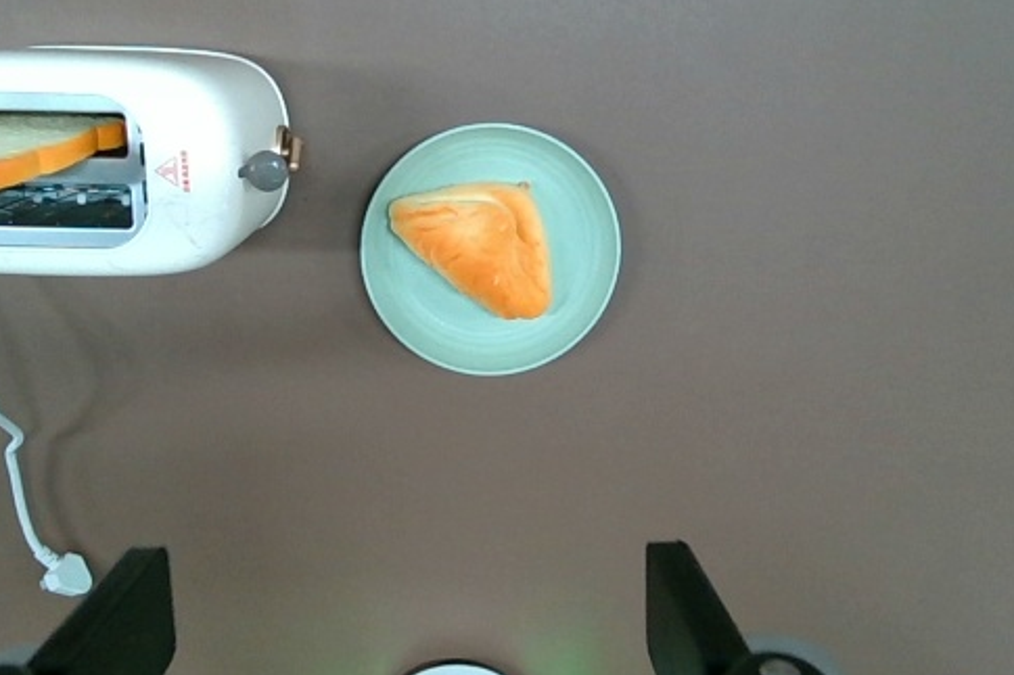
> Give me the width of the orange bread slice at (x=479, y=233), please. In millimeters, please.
92
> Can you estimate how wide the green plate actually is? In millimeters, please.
198
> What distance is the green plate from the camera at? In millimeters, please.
645
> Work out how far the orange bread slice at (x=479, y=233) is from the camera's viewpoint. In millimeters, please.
591
